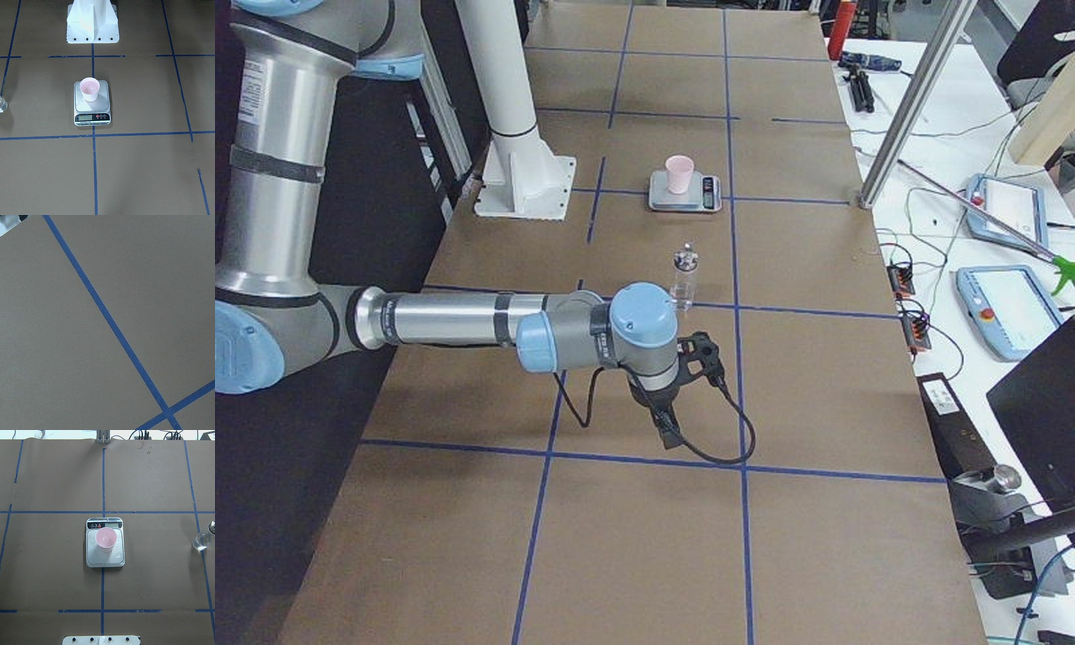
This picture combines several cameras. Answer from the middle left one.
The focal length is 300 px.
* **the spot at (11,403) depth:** 478 mm
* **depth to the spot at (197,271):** 442 mm
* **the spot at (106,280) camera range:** 477 mm
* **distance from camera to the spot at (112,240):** 488 mm
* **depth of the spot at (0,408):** 481 mm
